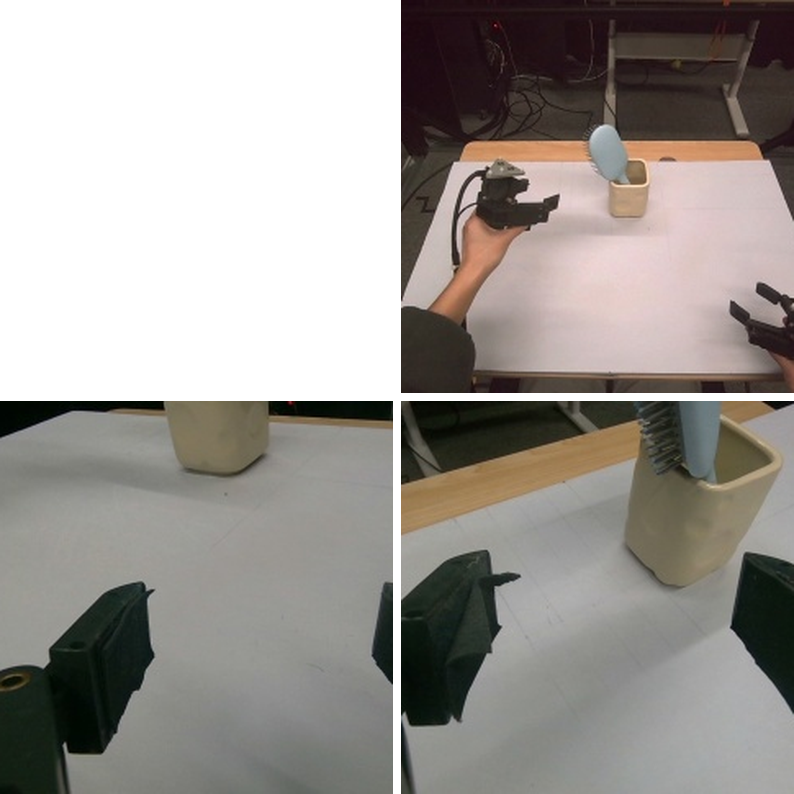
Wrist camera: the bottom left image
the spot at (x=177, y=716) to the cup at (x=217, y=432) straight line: 10 inches
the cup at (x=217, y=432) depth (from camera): 12 inches
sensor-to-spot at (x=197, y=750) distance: 6 inches
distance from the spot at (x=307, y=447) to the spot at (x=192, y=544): 8 inches
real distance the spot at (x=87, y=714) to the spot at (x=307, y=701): 4 inches
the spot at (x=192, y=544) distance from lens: 10 inches
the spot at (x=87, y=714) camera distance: 3 inches
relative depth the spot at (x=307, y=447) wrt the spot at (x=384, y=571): 7 inches
